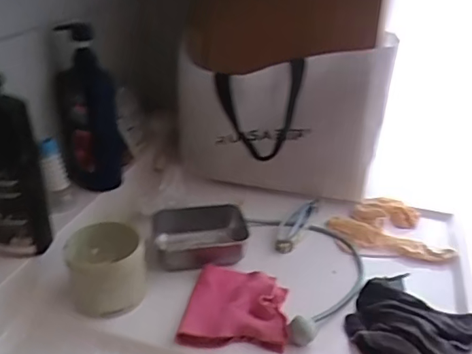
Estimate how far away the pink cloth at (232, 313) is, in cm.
60.1
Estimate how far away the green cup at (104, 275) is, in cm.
61.3
